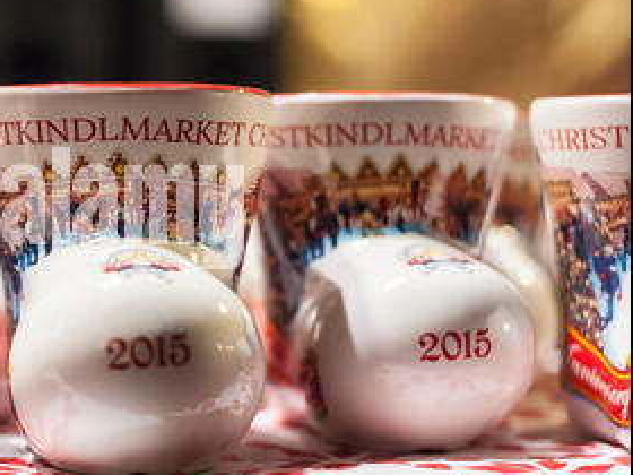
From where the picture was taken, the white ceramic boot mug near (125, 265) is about 45.0 centimetres away.
